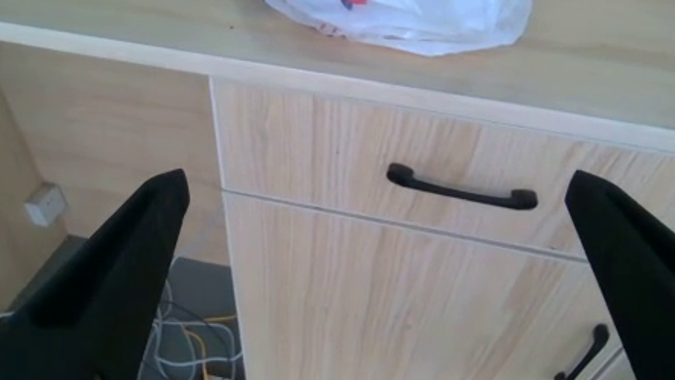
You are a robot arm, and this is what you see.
Measured from the camera, the farther of the spot at pixel (x=234, y=29) and the spot at pixel (x=57, y=91) is the spot at pixel (x=57, y=91).
Seen from the camera, of the spot at pixel (x=497, y=266) and the drawers at pixel (x=313, y=120) the further one is the spot at pixel (x=497, y=266).
Between the spot at pixel (x=50, y=81) and the spot at pixel (x=207, y=291), the lens is nearest to the spot at pixel (x=50, y=81).
From the viewpoint of this photo, the spot at pixel (x=520, y=263) is four hundred eighty-three millimetres away.
